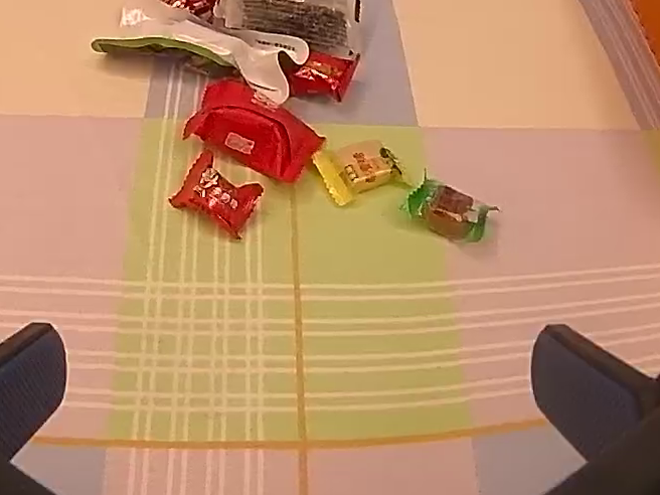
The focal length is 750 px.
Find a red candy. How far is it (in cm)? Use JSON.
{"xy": [205, 191], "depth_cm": 34.5}
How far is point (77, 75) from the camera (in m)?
0.406
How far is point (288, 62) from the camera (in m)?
0.403
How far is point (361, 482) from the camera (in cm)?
27.8
